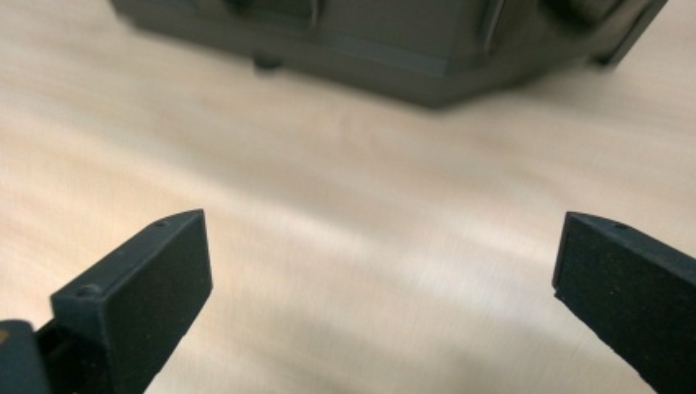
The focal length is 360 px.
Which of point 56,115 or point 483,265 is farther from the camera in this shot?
point 56,115

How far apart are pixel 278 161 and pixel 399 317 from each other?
12.1cm

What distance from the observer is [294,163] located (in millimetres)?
227

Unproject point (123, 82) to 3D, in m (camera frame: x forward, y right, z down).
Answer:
(0.275, -0.174, -0.089)

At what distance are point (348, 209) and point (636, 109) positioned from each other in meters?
0.230

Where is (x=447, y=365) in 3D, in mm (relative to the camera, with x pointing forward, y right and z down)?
(157, 44, 74)

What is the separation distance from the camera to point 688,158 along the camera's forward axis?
0.754 ft

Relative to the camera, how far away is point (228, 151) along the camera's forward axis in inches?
9.14

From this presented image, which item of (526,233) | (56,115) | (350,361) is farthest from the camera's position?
(56,115)

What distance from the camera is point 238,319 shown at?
0.168 meters

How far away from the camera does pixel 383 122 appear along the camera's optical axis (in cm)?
25.1

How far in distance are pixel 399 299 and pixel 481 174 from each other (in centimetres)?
9.9

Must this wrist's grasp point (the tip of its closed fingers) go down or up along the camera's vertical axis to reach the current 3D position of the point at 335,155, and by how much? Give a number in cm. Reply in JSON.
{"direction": "up", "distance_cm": 3.4}

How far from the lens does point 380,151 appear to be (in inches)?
9.21

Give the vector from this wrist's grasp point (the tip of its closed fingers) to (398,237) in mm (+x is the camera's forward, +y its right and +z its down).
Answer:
(83, 19, 16)

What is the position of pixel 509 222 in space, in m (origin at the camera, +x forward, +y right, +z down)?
(0.202, 0.092, 0.015)

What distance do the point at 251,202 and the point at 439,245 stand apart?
10.9cm

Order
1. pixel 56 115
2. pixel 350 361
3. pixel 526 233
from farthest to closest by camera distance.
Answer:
1. pixel 56 115
2. pixel 526 233
3. pixel 350 361

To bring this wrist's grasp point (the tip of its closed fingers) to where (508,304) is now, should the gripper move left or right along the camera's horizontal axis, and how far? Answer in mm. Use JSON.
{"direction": "right", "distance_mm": 69}

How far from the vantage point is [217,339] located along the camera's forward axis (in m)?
0.163

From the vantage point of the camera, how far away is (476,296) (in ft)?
0.577

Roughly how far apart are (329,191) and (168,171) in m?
0.102

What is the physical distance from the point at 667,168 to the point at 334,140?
0.214m

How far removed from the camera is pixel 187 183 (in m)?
0.216

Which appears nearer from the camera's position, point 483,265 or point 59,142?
point 483,265

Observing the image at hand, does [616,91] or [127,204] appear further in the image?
[616,91]

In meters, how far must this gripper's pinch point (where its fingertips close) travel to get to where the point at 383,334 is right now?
0.078
